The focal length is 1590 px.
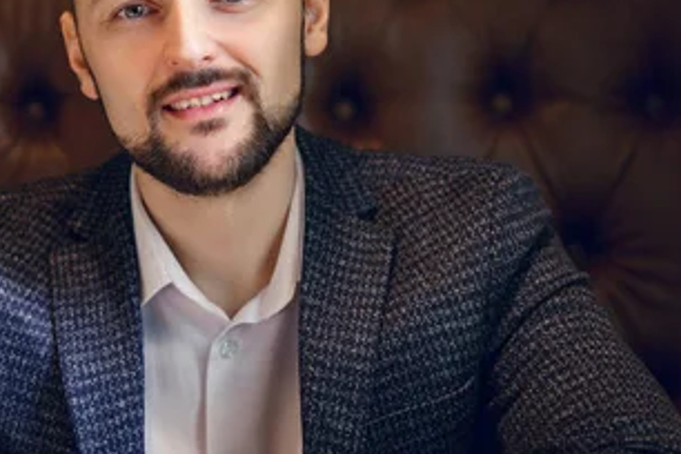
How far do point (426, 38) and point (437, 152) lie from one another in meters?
0.10

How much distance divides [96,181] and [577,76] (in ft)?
1.47

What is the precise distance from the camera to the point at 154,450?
1180mm

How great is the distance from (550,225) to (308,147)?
20 cm

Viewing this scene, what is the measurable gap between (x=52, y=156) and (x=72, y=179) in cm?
16

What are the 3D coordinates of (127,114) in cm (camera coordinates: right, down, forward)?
(-15, -8, 113)

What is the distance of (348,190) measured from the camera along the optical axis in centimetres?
121

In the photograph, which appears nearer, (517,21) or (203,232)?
(203,232)

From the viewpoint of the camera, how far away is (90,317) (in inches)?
45.0

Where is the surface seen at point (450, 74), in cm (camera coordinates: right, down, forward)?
(10, -13, 142)

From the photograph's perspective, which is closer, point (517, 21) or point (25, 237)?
point (25, 237)

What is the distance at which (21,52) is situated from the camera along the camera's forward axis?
1.42 meters

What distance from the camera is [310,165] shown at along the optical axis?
4.04ft

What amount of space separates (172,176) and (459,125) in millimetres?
369

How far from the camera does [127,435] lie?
3.64ft

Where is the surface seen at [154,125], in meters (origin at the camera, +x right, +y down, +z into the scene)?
(-0.13, -0.07, 1.11)

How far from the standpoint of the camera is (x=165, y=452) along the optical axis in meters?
1.18

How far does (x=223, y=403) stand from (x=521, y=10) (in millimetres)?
472

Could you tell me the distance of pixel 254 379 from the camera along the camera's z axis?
3.91ft

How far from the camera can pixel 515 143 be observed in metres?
1.42

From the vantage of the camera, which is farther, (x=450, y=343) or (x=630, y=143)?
(x=630, y=143)
